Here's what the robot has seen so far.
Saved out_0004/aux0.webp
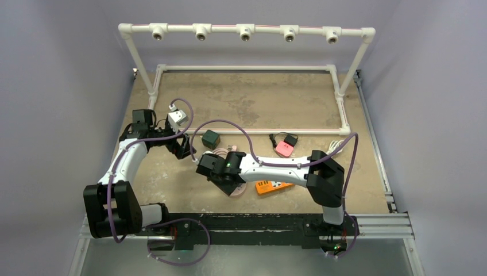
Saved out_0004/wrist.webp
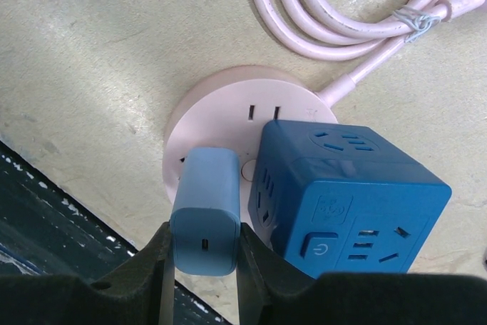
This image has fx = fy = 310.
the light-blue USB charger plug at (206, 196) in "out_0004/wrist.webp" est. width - 2.5cm
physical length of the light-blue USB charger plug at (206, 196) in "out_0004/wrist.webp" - 6.0cm
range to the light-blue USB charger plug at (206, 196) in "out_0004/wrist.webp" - 12.2cm
